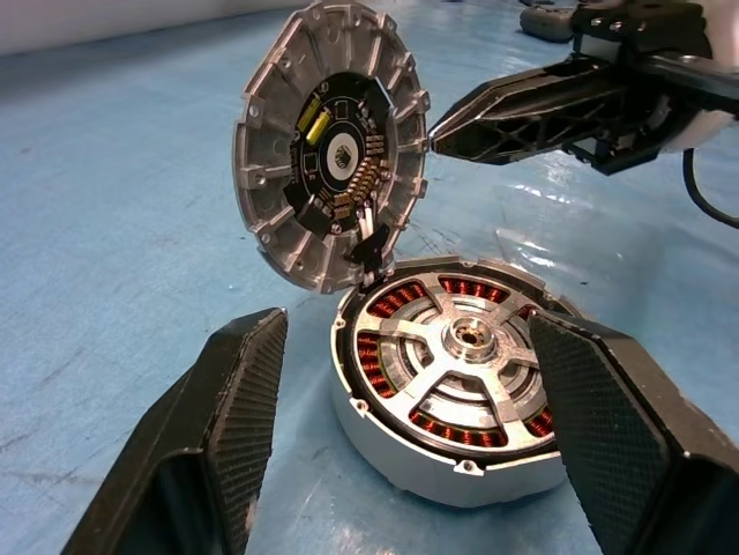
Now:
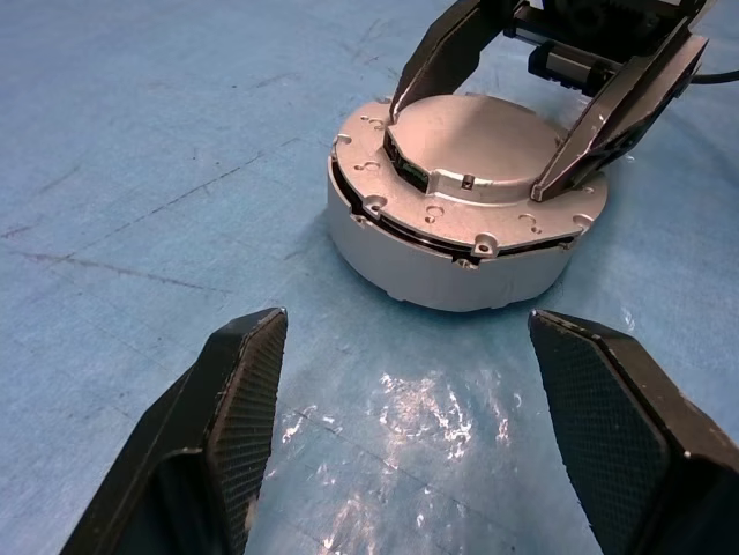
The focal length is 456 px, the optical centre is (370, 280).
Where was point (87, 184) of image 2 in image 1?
[91, 371]
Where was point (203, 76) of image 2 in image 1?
[213, 227]
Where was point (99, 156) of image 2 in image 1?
[106, 334]
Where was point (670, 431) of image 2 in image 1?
on the gripper
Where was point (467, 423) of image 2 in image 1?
out of view
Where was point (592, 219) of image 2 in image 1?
hidden
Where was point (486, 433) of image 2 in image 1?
out of view
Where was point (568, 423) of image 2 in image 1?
on the gripper
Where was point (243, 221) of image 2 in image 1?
hidden
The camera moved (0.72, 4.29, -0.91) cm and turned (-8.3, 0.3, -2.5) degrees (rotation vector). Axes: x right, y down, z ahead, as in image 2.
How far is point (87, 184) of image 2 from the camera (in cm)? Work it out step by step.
In image 1: (91, 371)
Lens distortion: small
Corrected for the turn = (91, 371) rotated by (8.3, -0.3, 2.5) degrees = (90, 292)
Parallax in y = 292 − 184 = 108 px
Pixels from centre = 292 − 280 = 12 px
Depth = (focal length × move down − pixels from centre × move ahead) ÷ parallax = (456 × 4.29 − 12 × (-0.91)) ÷ 108 = (1956.24 − (-10.92)) ÷ 108 = 1967.16 ÷ 108 = 18.2 cm
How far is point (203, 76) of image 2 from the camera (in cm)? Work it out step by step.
In image 1: (213, 227)
Lens distortion: small
Corrected for the turn = (213, 227) rotated by (8.3, -0.3, 2.5) degrees = (210, 151)
Parallax in y = 151 − 76 = 75 px
Pixels from centre = 151 − 280 = -129 px
Depth = (focal length × move down − pixels from centre × move ahead) ÷ parallax = (456 × 4.29 − (-129) × (-0.91)) ÷ 75 = (1956.24 − 117.39) ÷ 75 = 1838.85 ÷ 75 = 24.5 cm
